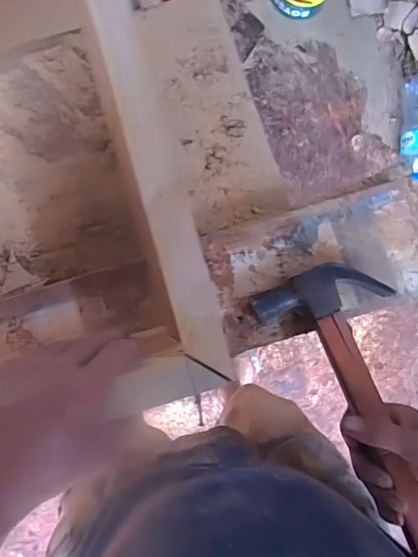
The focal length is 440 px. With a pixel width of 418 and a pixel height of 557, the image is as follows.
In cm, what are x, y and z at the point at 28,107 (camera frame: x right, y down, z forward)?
(-18.6, -17.7, 44.2)

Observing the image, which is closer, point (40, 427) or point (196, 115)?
point (40, 427)

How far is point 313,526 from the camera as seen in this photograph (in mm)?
288

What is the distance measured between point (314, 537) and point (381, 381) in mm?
1081

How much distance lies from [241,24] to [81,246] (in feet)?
3.571

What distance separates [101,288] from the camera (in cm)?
41.4

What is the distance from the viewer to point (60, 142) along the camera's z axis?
44.2cm

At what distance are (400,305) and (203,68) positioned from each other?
1011 millimetres

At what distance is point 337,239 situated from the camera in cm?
42.3

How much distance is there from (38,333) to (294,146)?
103.4cm

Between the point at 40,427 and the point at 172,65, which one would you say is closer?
the point at 40,427

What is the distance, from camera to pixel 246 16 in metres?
1.251

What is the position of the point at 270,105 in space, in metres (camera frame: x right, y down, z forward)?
(0.182, -0.509, 1.262)

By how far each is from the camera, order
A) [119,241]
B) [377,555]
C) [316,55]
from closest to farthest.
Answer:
[377,555]
[119,241]
[316,55]

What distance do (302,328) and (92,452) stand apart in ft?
0.717

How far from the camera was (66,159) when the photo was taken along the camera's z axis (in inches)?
17.42

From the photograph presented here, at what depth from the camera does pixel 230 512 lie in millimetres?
298

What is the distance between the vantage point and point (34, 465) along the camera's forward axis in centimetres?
28.9

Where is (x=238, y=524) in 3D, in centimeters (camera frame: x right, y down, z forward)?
(1.8, 15.2, 28.3)

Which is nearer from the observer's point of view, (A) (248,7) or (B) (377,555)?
(B) (377,555)

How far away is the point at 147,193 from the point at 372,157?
3.607 feet

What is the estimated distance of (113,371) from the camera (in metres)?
0.325

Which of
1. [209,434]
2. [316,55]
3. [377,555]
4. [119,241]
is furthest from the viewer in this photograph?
[316,55]
